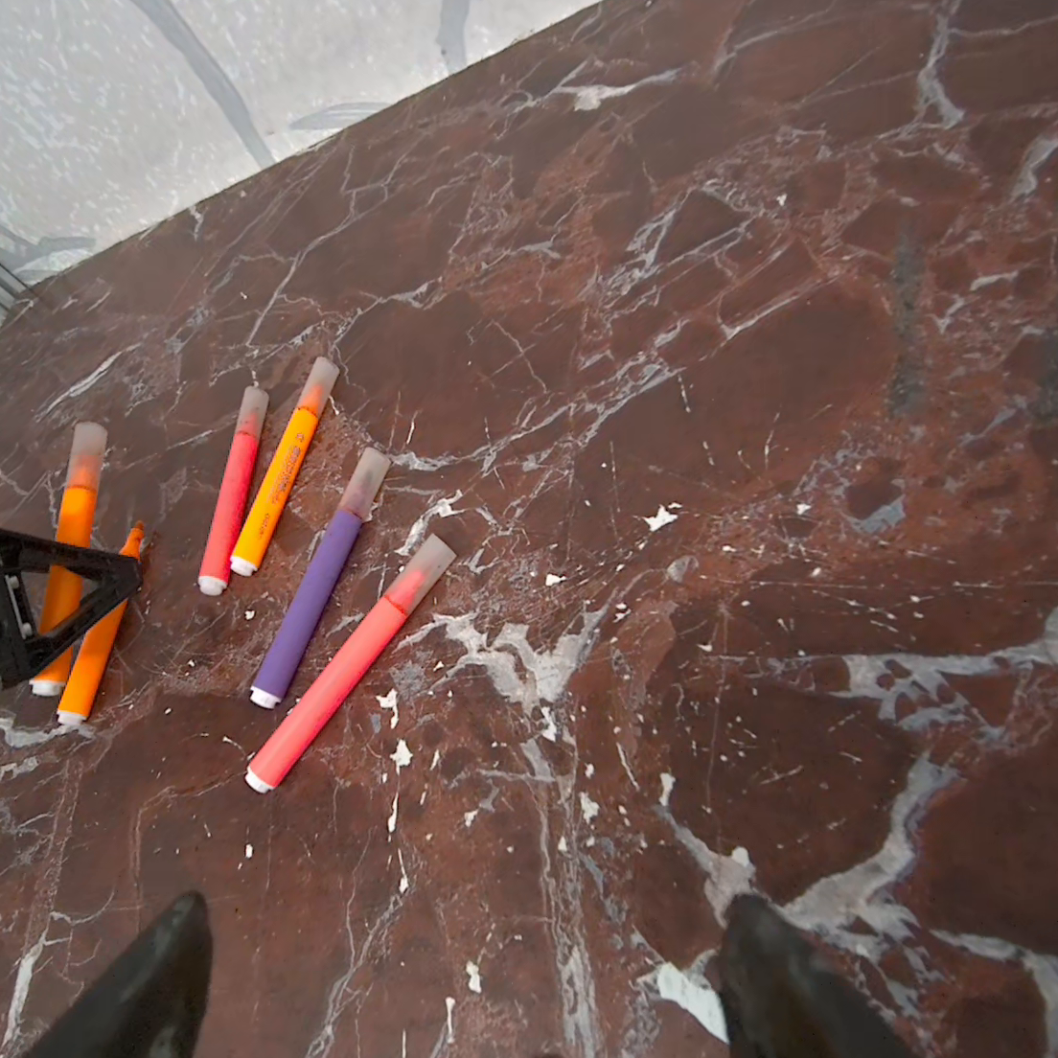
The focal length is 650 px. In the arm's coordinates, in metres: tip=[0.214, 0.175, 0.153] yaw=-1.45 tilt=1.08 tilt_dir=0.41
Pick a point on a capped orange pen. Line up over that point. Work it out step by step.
Capped orange pen: pixel (80, 502)
Where the gripper would land: (665, 944)
Offset right in the image: about -0.253 m
Offset up in the image: about 0.194 m
Image right, in the arm's axes = (cos(yaw), sin(yaw)) = (cos(-1.45), sin(-1.45)) = (0.121, -0.993)
Image up, in the arm's axes = (-sin(yaw), cos(yaw)) = (0.993, 0.121)
Move = offset right * image right + offset up * image up = -0.253 * (0.121, -0.993) + 0.194 * (0.993, 0.121) = (0.162, 0.275) m
Target = tip + move = (0.214, 0.175) + (0.162, 0.275) = (0.376, 0.450) m
Distance to move = sqrt(0.162^2 + 0.275^2) = 0.319 m
Already lined up (within 0.02 m)? 0.319 >= 0.02, so no
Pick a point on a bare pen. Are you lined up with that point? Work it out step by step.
Bare pen: pixel (96, 660)
Where the gripper would land: (665, 944)
Offset right in the image: about -0.300 m
Offset up in the image: about 0.141 m
Image right, in the arm's axes = (cos(yaw), sin(yaw)) = (cos(-1.45), sin(-1.45)) = (0.121, -0.993)
Image up, in the arm's axes = (-sin(yaw), cos(yaw)) = (0.993, 0.121)
Move = offset right * image right + offset up * image up = -0.300 * (0.121, -0.993) + 0.141 * (0.993, 0.121) = (0.104, 0.315) m
Target = tip + move = (0.214, 0.175) + (0.104, 0.315) = (0.318, 0.490) m
Distance to move = sqrt(0.104^2 + 0.315^2) = 0.332 m
Lined up (within 0.02 m)? 0.332 >= 0.02, so no
